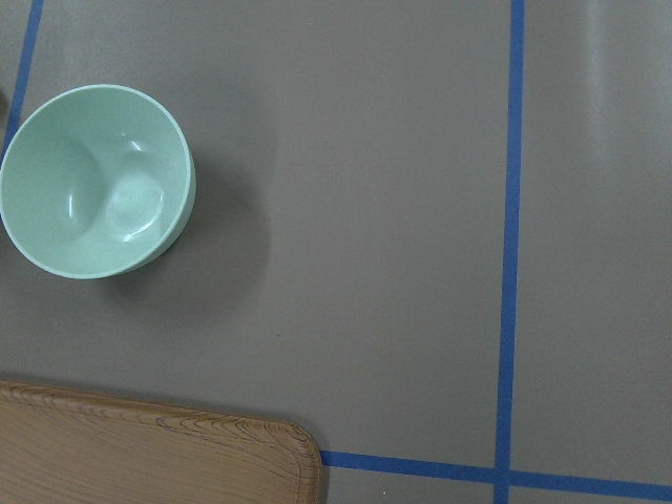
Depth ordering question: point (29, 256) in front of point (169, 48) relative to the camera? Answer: Yes.
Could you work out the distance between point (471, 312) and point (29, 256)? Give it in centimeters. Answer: Approx. 30.2 cm.
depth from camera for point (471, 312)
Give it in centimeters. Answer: Approx. 35.2 cm.
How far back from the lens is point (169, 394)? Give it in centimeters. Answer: Approx. 35.8 cm.
